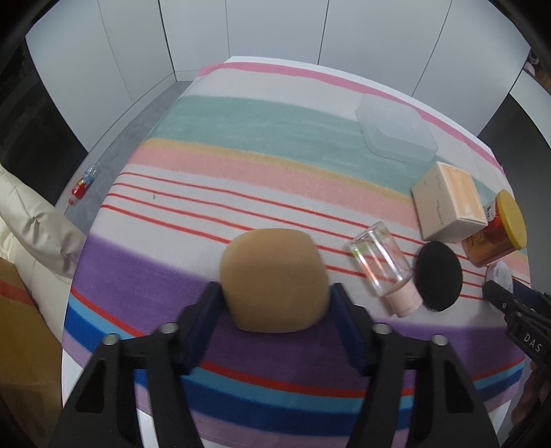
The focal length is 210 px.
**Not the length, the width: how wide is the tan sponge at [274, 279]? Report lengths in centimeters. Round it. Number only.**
6

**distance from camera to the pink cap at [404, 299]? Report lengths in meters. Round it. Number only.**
0.11

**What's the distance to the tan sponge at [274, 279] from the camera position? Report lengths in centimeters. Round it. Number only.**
11

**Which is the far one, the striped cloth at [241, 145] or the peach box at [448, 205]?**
striped cloth

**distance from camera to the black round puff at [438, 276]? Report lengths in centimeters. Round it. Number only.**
12

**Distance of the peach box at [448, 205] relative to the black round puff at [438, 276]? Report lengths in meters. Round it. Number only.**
0.05

